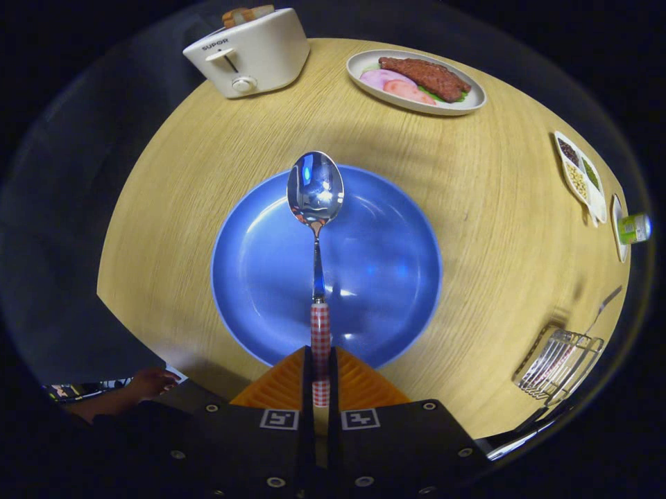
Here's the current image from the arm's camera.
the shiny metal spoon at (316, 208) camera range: 0.15 meters
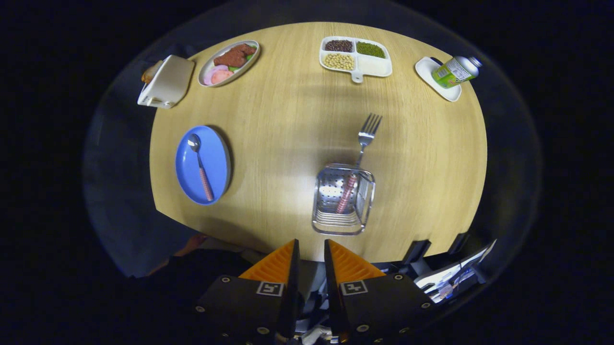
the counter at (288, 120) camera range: 0.28 meters
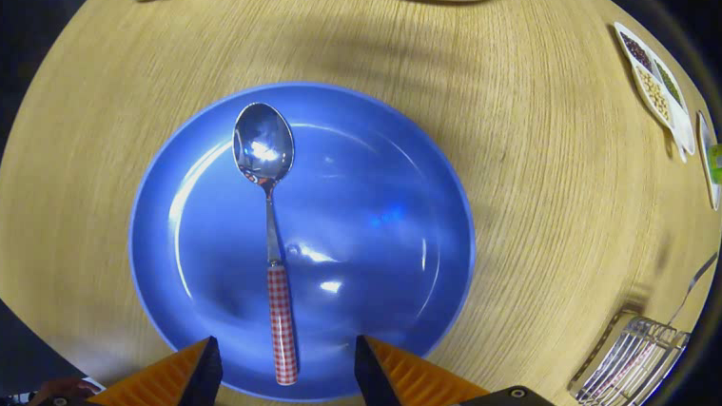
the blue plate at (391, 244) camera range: 0.18 meters
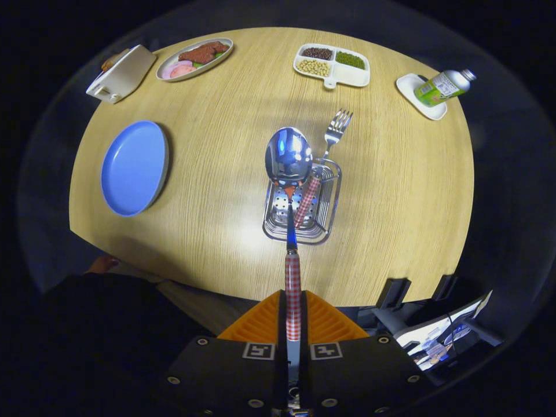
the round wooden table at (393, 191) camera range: 0.27 meters
